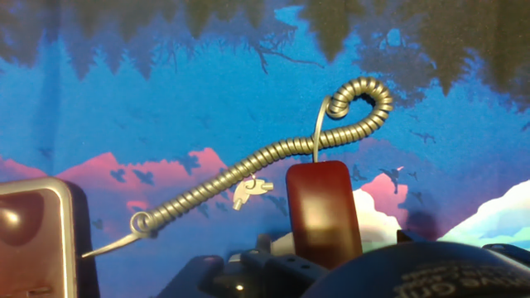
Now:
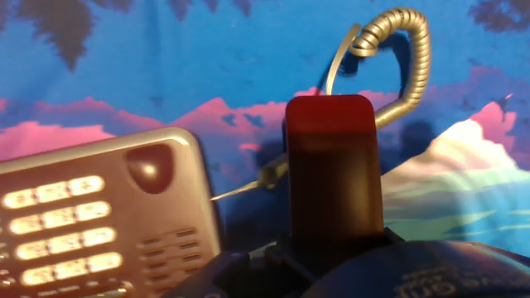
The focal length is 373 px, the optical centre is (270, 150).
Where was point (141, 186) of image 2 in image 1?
[2, 236]
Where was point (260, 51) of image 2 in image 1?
[155, 111]
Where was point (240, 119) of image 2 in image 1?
[129, 175]
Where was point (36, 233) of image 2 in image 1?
out of view
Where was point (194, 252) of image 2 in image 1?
out of view
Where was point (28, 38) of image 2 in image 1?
out of view
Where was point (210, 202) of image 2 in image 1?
[76, 259]
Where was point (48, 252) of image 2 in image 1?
out of view
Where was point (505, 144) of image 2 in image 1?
[398, 216]
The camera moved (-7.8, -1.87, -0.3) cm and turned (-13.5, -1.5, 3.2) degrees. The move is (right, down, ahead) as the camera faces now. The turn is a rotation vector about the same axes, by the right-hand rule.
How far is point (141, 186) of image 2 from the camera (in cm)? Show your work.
Match in image 1: (2, 236)
Lens distortion: small
Without the rotation = (2, 236) rotated by (13.5, 1.5, -3.2) degrees = (27, 160)
Shift in x = 27 − 141 = -114 px
Pixels from centre = 27 − 270 = -243 px
Depth = (focal length × move right − pixels from centre × move ahead) / shift = (373 × (-7.8) − (-243) × (-0.3)) / (-114) = (-2909.4 − 72.9) / (-114) = -2982.3 / (-114) = 26.2 cm
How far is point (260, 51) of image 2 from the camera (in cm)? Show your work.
Match in image 1: (155, 111)
Lens distortion: small
Without the rotation = (155, 111) rotated by (13.5, 1.5, -3.2) degrees = (155, 26)
Shift in x = 155 − 260 = -105 px
Pixels from centre = 155 − 270 = -115 px
Depth = (focal length × move right − pixels from centre × move ahead) / shift = (373 × (-7.8) − (-115) × (-0.3)) / (-105) = (-2909.4 − 34.5) / (-105) = -2943.9 / (-105) = 28.0 cm
